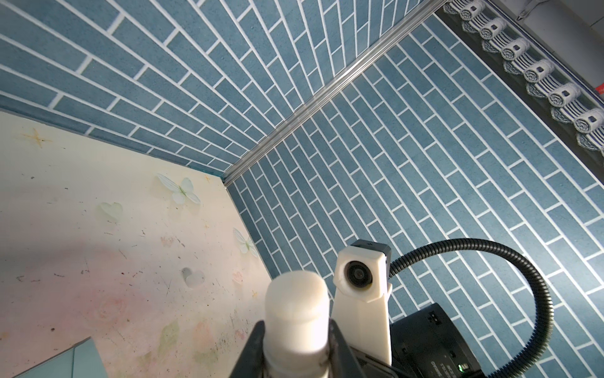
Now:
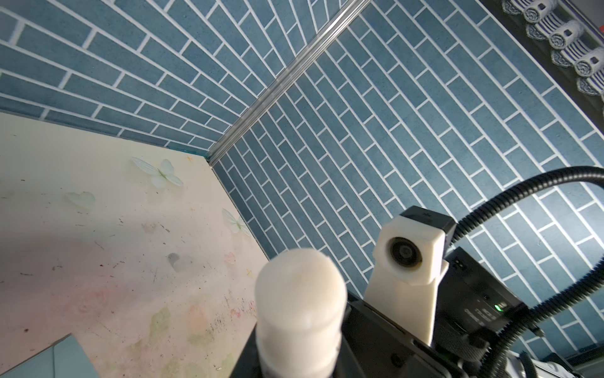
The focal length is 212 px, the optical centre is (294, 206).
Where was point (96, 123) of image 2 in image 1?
[131, 141]
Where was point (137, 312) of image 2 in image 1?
[149, 323]
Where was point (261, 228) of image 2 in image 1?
[268, 250]
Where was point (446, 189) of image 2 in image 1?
[453, 227]
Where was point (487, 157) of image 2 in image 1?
[493, 200]
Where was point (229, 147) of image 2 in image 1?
[245, 170]
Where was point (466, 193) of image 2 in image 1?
[472, 233]
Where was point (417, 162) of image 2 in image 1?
[424, 199]
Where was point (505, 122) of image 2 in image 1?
[509, 168]
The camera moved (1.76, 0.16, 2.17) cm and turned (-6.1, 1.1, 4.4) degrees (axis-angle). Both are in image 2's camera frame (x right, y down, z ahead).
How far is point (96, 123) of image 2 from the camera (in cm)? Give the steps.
In image 1: (131, 141)
Lens distortion: small
Corrected for the turn = (131, 141) rotated by (6.1, -1.1, -4.4) degrees = (113, 128)
Parallax in x = 113 - 96 = 17 px
Pixels from centre = 113 - 294 = -181 px
Depth = (focal length * move right - pixels from centre * move ahead) / parallax = (212 * 1.76 - (-181) * 2.17) / 17 = (373.12 - (-392.77)) / 17 = 765.89 / 17 = 45.1 cm
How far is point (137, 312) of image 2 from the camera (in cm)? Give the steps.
In image 1: (149, 323)
Lens distortion: small, but non-square pixels can throw off triangulation
Depth by eye: about 31.0 cm
